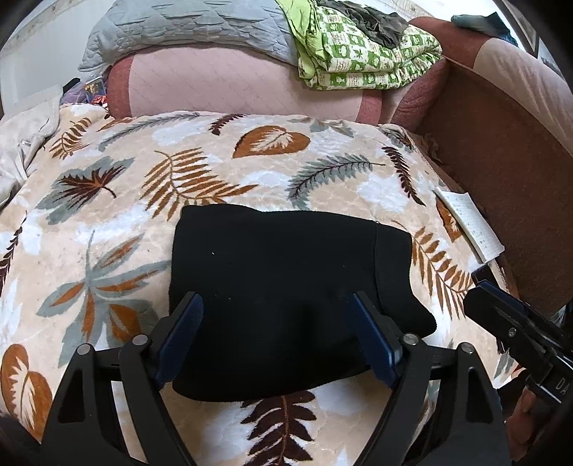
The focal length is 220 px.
Between the point at (x=201, y=119) and the point at (x=416, y=246), which is nearer the lens?
point at (x=416, y=246)

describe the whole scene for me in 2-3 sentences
A black piece of cloth lies folded on a surface covered with a leaf-print fabric in cream, brown and grey-green. Behind it are pink and brown padded cushions with a grey quilted cover and a green and white cloth piled on top. Black gripper parts with blue-grey tips reach in from the bottom, and another black mechanical part is at the right.

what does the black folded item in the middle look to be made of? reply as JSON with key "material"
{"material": "fabric"}

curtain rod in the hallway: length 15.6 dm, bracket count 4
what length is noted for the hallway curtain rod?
15.6 dm

For my depth test, please say which of the pink bolster near (x=233, y=82) and the leaf-patterned blanket near (x=201, y=168) is the farther object.
pink bolster

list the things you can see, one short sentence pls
A folded black cloth on a leaf-print bedspread, pink and brown cushions, a grey quilted cover, a green and white patterned cloth, a white paper-like item and black gripper parts.

